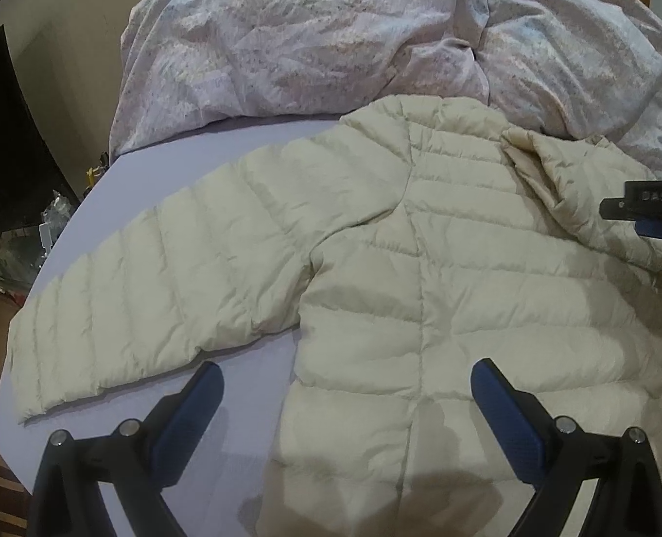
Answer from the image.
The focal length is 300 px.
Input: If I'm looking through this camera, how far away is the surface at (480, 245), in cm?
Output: 19 centimetres or so.
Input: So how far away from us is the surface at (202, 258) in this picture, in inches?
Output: 8 inches.
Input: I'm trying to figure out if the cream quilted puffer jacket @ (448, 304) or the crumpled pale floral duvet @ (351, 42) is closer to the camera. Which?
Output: Looks like the cream quilted puffer jacket.
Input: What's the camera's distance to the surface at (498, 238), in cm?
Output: Roughly 19 centimetres.
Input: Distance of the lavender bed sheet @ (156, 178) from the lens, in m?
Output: Somewhere near 0.32 metres.
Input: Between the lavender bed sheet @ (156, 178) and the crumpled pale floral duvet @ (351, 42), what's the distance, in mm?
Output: Roughly 285 millimetres in a straight line.
